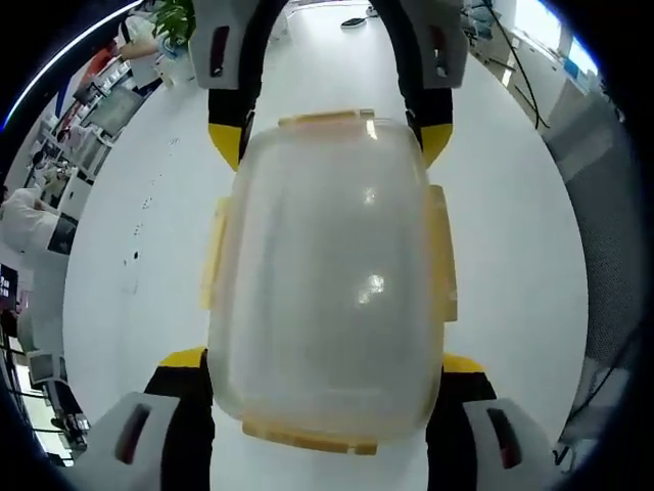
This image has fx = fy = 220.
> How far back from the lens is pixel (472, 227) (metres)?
0.150 metres.
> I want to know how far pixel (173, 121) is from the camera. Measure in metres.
0.311 metres.
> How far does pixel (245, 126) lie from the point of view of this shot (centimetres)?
9.1 centimetres.
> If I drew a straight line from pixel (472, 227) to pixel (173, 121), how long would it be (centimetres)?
53.9 centimetres.
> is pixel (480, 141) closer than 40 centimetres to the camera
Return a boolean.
True
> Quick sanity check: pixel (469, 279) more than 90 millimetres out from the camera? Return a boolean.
True
